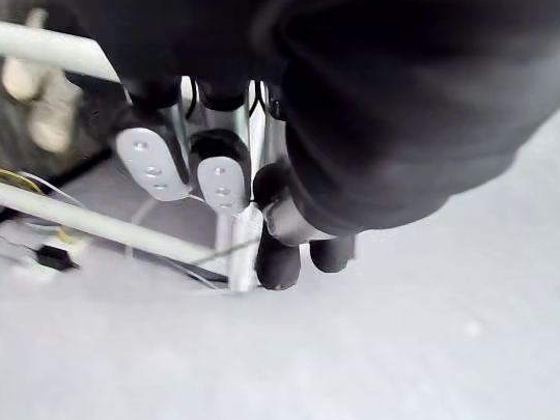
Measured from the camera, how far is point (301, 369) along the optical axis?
0.599 m

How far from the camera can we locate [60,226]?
2.520 ft

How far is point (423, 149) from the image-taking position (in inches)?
2.13

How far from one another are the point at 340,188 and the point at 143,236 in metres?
0.723

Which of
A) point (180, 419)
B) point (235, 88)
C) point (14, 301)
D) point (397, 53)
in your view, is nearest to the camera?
point (397, 53)

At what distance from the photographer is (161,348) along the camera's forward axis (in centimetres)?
58.4

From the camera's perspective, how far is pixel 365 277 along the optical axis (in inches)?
32.28

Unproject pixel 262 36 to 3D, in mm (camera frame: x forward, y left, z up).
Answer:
(59, 4, 32)

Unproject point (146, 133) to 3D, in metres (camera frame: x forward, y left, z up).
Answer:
(0.105, 0.046, 0.026)

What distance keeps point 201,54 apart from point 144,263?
76.3 cm

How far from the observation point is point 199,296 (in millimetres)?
696

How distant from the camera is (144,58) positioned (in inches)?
2.91

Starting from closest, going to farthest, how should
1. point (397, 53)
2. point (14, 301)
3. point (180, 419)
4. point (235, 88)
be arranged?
point (397, 53) < point (235, 88) < point (180, 419) < point (14, 301)

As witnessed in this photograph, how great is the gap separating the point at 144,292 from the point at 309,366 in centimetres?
38.9

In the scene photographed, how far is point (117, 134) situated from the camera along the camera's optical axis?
0.104m

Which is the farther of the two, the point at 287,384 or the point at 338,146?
the point at 287,384

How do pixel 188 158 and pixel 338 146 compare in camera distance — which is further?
pixel 188 158

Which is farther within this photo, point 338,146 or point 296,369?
point 296,369

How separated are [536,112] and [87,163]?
4.011ft

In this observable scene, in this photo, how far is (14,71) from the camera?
733mm

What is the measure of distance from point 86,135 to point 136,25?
3.983 feet

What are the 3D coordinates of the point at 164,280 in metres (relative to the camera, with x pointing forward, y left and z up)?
(0.714, 0.277, -0.168)
